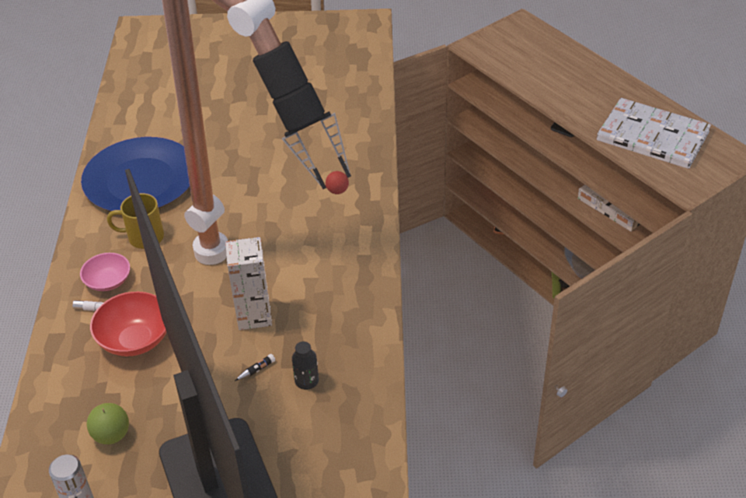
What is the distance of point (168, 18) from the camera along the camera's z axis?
1.93 metres

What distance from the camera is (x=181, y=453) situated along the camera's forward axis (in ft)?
6.61

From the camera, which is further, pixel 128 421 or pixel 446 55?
pixel 446 55

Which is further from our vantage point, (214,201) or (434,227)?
(434,227)

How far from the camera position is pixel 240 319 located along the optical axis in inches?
86.99

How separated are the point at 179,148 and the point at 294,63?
2.532 feet

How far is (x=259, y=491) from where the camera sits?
195.2 cm

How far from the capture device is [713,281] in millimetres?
2972

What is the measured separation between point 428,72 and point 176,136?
832 mm

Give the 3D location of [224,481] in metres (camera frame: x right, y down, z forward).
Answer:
(-0.241, 0.376, 1.794)

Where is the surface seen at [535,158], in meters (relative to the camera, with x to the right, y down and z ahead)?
(0.468, -0.260, 3.179)

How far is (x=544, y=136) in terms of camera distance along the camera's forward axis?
3.04m

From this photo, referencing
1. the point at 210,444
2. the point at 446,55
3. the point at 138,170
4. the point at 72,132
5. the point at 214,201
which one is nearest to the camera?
the point at 210,444

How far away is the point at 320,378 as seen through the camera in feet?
7.02

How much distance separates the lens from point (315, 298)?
7.503 ft

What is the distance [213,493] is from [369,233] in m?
0.71

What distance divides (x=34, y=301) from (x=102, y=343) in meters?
1.31
